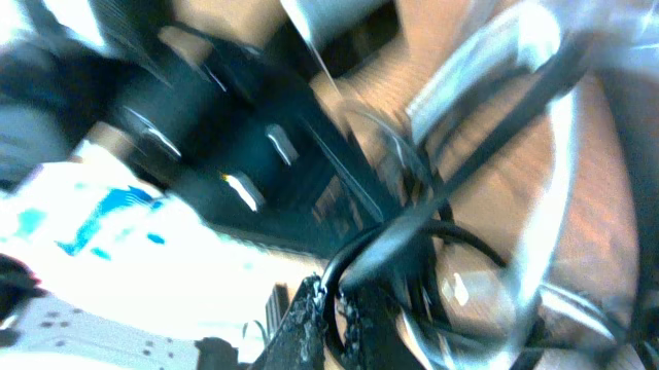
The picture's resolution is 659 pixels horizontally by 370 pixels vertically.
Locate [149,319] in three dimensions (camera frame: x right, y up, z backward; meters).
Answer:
(-0.544, -0.418, -1.020)

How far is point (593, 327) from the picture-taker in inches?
7.82

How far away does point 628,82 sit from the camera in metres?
0.226

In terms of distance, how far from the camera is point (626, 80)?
227 millimetres

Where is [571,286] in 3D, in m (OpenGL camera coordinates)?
(0.160, -0.067, -0.216)

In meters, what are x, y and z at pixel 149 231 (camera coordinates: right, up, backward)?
(-0.507, -0.139, -0.954)

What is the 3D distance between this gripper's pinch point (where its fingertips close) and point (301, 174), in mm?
46

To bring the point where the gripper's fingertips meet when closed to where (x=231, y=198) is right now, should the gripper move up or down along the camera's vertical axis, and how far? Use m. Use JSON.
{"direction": "up", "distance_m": 0.029}

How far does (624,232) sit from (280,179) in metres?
0.215

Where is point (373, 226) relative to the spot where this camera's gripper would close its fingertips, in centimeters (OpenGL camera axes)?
(1.6, 2.1, -1.5)

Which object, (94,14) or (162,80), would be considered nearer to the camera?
(162,80)

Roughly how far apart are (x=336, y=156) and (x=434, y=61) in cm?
40.1

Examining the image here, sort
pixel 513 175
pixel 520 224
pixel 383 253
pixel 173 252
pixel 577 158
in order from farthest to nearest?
pixel 173 252, pixel 513 175, pixel 520 224, pixel 577 158, pixel 383 253

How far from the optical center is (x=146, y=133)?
0.374ft

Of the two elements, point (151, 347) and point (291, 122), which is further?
point (151, 347)

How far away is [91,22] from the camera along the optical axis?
139mm

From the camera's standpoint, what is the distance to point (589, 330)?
200 mm

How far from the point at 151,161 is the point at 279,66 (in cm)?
5.6

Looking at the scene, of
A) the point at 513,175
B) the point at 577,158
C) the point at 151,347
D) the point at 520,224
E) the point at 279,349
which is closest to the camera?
the point at 279,349

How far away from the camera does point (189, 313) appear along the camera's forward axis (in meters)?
1.048

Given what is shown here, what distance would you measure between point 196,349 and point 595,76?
52.7cm

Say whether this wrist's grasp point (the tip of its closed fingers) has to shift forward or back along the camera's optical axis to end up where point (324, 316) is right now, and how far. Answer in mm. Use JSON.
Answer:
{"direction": "back", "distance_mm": 21}

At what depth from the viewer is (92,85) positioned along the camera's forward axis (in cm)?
15.9

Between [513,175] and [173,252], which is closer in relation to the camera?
[513,175]

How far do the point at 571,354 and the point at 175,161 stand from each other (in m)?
0.249

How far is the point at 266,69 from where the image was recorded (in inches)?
4.63

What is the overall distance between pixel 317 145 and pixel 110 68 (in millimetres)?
117
